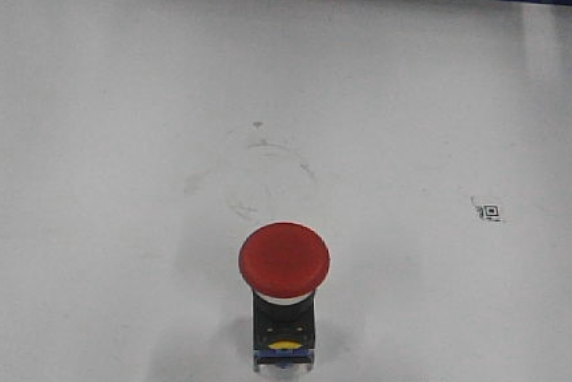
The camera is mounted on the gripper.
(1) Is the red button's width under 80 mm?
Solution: yes
